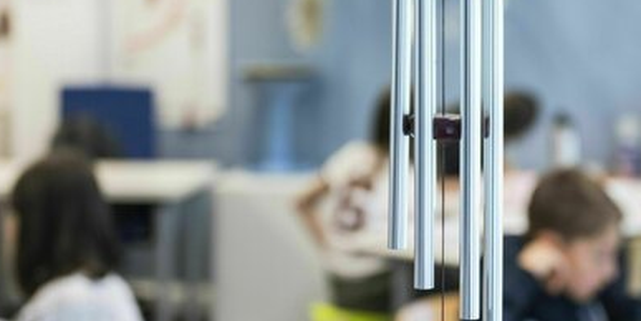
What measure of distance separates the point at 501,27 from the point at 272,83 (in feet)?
19.2

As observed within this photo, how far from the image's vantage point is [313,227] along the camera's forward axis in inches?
232

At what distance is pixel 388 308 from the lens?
5.43 meters

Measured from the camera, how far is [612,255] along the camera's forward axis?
3669 millimetres

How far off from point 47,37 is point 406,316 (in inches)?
192

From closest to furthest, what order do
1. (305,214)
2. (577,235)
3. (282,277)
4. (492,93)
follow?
(492,93) < (577,235) < (305,214) < (282,277)

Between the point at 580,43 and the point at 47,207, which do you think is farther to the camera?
the point at 580,43

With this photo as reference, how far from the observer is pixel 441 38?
2.01m

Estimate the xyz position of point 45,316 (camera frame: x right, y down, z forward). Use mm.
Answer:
(-618, 353, 3579)

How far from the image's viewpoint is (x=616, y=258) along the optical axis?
393 cm

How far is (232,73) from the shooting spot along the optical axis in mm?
8017

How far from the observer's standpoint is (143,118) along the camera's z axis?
7.89m

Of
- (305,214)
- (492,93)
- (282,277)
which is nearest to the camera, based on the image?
(492,93)

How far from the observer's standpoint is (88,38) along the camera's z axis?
8218 millimetres

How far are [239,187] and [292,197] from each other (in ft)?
0.90

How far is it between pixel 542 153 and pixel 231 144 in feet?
5.34

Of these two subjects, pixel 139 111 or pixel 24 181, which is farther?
pixel 139 111

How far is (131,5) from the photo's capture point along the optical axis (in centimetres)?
817

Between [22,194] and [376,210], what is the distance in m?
2.00

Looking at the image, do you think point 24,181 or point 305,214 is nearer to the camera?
point 24,181

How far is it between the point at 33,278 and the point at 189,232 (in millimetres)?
4107

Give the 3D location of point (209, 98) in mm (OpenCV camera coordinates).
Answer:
(-567, -319, 8071)

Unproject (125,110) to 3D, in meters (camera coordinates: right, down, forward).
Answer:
(-0.97, -0.25, 7.88)
